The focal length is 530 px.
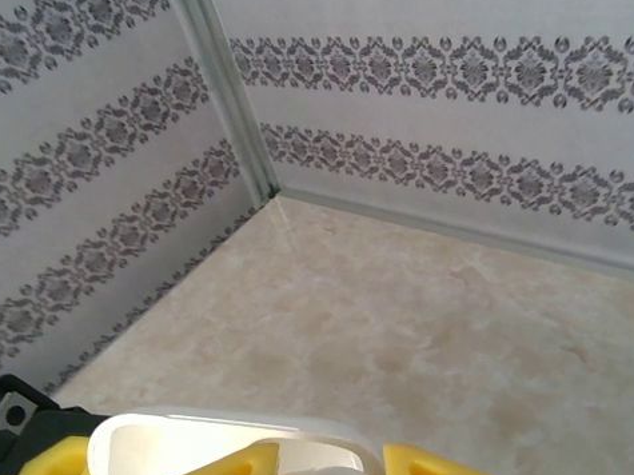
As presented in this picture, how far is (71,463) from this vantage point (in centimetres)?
16.7

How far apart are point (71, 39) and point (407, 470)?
70.0cm

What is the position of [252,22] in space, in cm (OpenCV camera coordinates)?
(-8.5, -28.7, 72.3)

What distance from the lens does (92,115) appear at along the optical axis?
68.4 cm

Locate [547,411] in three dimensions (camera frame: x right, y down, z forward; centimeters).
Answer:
(20.7, 15.6, 45.5)

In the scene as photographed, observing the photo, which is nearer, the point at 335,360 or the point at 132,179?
the point at 335,360

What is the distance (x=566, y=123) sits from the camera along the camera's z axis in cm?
53.0

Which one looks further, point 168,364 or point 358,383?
point 168,364

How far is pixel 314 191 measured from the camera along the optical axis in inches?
34.07

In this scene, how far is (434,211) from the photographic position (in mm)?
722

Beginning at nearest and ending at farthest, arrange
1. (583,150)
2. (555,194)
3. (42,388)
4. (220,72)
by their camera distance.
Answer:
(583,150)
(555,194)
(42,388)
(220,72)

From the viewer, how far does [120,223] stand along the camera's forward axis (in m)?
0.744

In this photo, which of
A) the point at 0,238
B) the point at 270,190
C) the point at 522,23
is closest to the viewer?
the point at 522,23

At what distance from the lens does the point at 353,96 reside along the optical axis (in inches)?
27.23

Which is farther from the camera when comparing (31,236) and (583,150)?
(31,236)

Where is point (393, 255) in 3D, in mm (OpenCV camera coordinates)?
(98, 24, 676)

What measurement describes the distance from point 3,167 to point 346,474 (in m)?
0.656

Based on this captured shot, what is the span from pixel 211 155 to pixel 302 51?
0.232 m

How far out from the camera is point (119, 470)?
10.2 centimetres

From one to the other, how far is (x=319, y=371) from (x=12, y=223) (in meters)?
0.409

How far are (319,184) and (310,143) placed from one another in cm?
7.5

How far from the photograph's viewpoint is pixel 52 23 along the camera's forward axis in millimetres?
626

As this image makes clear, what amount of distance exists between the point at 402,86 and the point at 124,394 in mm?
490
